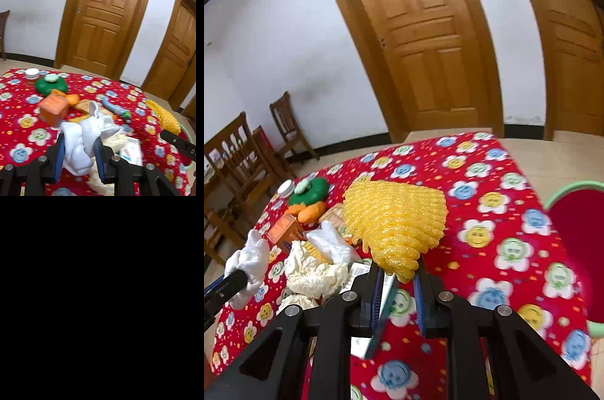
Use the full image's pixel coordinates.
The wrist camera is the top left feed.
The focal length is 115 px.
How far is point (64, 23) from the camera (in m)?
1.179
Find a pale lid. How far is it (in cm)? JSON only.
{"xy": [51, 77], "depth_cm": 30.2}
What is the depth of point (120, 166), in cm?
6.4
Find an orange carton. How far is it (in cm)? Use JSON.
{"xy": [53, 110], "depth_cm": 20.7}
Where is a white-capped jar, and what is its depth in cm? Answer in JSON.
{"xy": [32, 75], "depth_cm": 29.4}
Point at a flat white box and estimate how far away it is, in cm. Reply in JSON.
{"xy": [131, 151], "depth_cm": 19.8}
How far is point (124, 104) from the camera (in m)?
0.347
